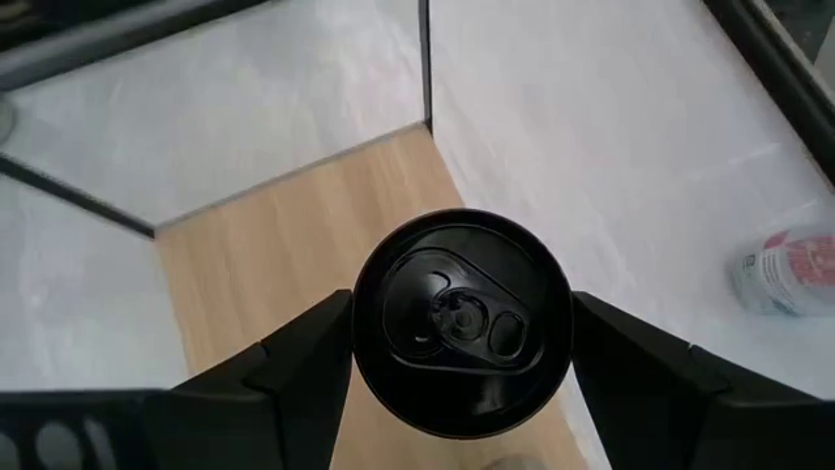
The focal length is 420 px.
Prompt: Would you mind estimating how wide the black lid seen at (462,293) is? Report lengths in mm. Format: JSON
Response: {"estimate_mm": 49}

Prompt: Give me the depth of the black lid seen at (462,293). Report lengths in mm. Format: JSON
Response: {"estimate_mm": 94}

